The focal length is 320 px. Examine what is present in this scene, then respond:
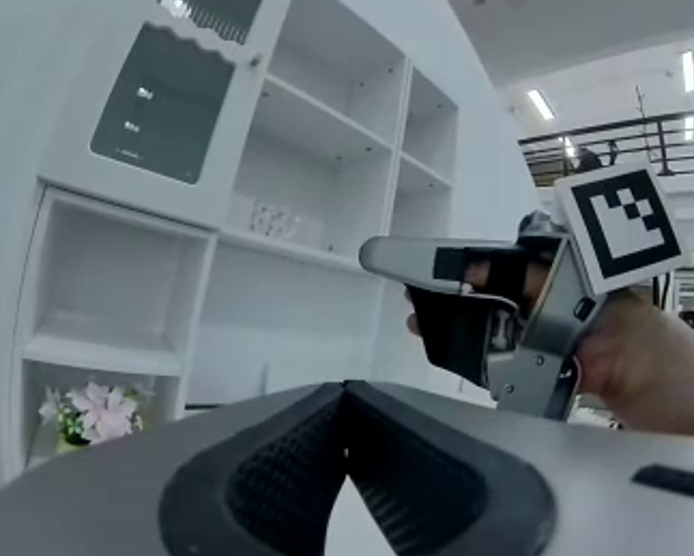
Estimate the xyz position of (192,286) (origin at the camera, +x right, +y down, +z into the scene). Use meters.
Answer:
(-0.277, 0.022, 0.555)

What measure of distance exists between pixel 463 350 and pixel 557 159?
5.70m

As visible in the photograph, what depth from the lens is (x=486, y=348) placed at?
206 millimetres

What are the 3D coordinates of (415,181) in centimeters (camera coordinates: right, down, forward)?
(21.5, -29.4, 95.6)

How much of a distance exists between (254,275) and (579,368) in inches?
30.45

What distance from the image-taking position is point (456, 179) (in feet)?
3.24

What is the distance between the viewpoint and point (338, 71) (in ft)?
2.94

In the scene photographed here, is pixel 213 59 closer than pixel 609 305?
No

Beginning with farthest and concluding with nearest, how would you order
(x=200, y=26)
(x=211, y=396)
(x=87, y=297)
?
1. (x=211, y=396)
2. (x=87, y=297)
3. (x=200, y=26)

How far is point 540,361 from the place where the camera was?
0.550 feet

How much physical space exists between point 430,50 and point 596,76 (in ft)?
17.68

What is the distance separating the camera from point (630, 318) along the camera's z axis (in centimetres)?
15.3

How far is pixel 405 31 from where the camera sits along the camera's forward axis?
3.640ft

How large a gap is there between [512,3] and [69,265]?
598.5cm

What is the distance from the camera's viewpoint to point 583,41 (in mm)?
3679

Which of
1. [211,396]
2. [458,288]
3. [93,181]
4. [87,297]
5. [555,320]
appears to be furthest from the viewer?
[211,396]

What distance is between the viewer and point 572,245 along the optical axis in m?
0.15

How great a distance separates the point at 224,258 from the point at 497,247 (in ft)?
2.37

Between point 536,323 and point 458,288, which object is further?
point 458,288

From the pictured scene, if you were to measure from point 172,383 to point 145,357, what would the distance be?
68mm

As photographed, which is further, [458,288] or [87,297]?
[87,297]

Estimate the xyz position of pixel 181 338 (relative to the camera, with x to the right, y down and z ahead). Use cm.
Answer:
(-29.9, 11.8, 56.0)

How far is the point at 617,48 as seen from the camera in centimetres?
350.7
